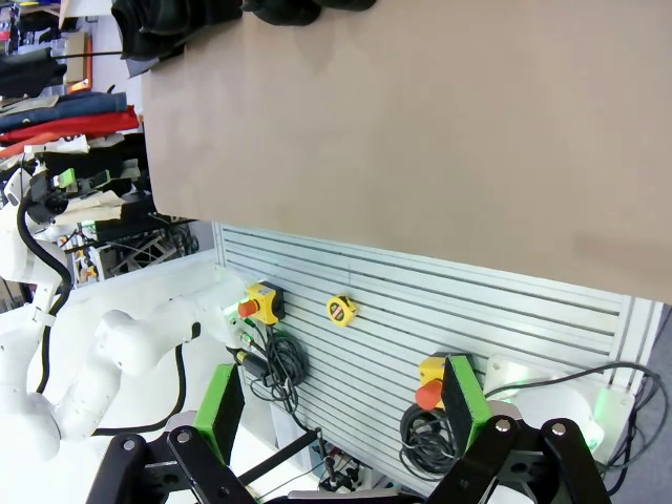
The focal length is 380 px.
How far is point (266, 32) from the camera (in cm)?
50.9
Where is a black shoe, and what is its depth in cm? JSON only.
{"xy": [278, 15], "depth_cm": 40.1}
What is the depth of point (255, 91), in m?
0.561
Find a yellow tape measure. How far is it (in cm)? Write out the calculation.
Position in the image: (341, 310)
Edges: (330, 299), (351, 320)
Apparent span = sqrt((351 - 330)**2 + (320 - 299)**2) = 30 px
Physical span ~ 5.9 cm
Depth = focal length * physical span / apparent span = 380 * 5.9 / 30 = 74.7 cm
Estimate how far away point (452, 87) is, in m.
0.350
